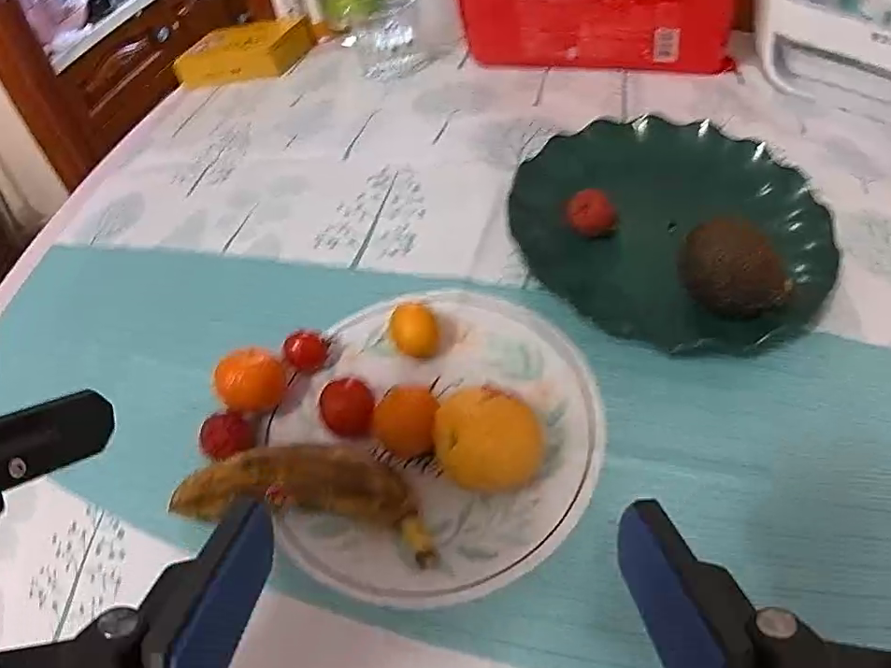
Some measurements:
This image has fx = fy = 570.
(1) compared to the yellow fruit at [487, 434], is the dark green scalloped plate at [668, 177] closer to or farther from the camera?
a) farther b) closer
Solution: a) farther
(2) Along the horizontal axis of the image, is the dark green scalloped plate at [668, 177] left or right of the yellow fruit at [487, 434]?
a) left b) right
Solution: b) right
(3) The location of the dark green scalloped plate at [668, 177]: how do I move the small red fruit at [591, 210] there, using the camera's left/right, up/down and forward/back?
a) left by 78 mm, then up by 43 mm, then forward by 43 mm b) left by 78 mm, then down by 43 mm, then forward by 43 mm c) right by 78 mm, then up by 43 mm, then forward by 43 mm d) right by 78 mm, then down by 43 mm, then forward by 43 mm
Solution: c) right by 78 mm, then up by 43 mm, then forward by 43 mm
